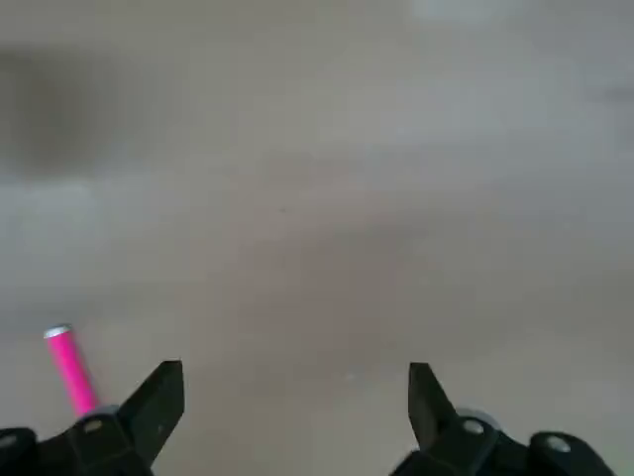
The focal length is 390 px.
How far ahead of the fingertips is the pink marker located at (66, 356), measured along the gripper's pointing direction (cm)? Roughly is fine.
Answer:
Roughly 21 cm.
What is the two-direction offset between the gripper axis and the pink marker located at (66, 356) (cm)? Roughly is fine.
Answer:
Left by 25 cm, down by 9 cm.
